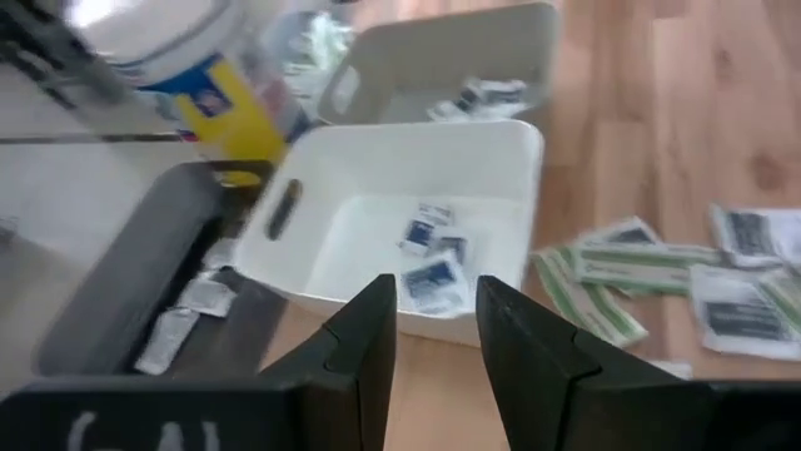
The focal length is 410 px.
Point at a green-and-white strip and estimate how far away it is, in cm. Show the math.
Position in the image: (585, 305)
Edge pixels: (538, 252), (624, 344)
Size in the image = √((624 − 538)² + (344 − 252)²) = 126 px
Actual size ≈ 8.2 cm
Distance = focal length × actual size ÷ size in the image = 410 × 8.2 ÷ 126 = 26.7 cm
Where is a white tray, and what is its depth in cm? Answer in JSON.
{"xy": [366, 169], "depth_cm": 35.1}
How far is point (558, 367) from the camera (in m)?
0.063
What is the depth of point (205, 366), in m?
0.327
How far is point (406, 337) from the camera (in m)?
0.292
